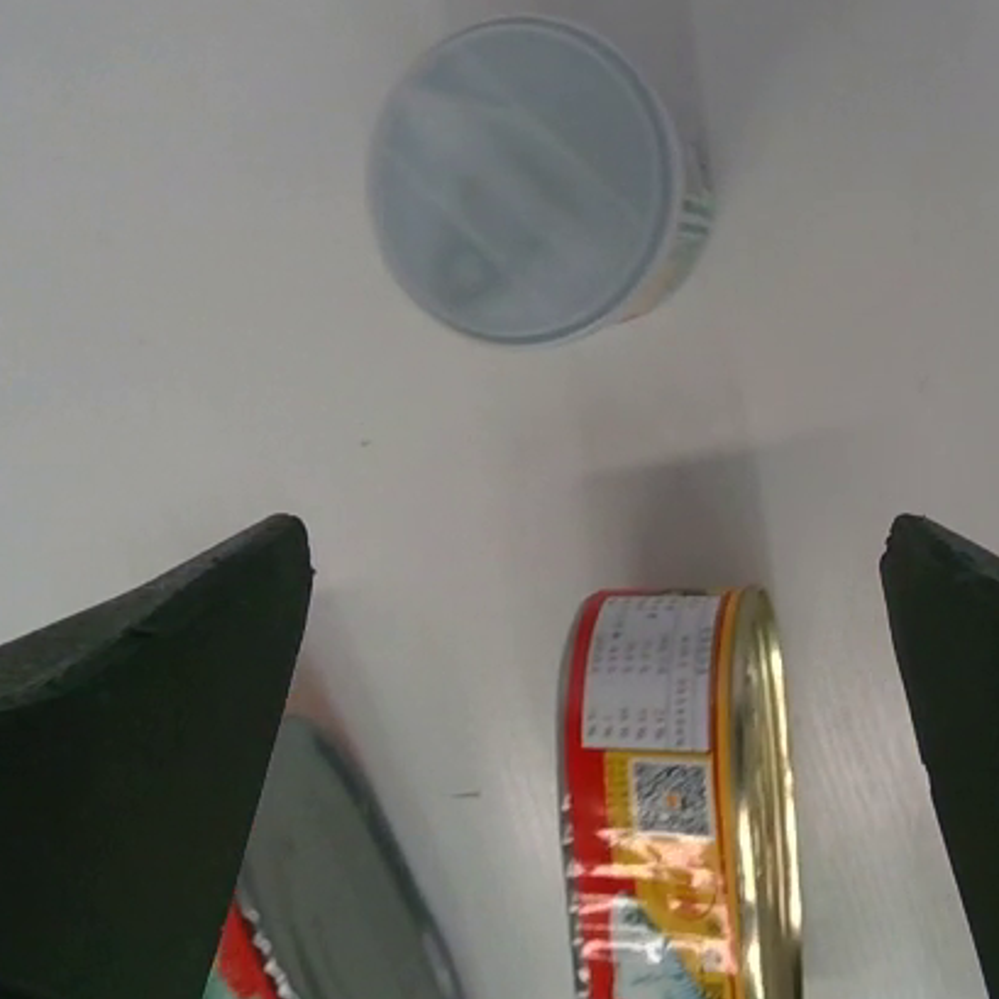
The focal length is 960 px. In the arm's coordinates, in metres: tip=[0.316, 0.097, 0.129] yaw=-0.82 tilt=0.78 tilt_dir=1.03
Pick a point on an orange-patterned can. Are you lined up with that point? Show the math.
Orange-patterned can: at (677, 773)
Spot straight below the gripper: (707, 424)
Error right in the image: about 0.005 m (measured in the arm's xy plane; from this camera angle, the point appears left of the landing spot)
Error up in the image: about -0.068 m
Image right, in the arm's axes = (cos(yaw), sin(yaw)) = (cos(-0.82), sin(-0.82)) = (0.682, -0.731)
Image up, in the arm's axes = (-sin(yaw), cos(yaw)) = (0.731, 0.682)
Move = error right * image right + error up * image up = 0.005 * (0.682, -0.731) + (-0.068) * (0.731, 0.682) = (-0.046, -0.050) m
Target = tip + move = (0.316, 0.097) + (-0.046, -0.050) = (0.270, 0.047) m
Length of the move = sqrt((-0.046)^2 + (-0.050)^2) = 0.068 m
Lined up (within 0.02 m)? 0.068 >= 0.02, so no
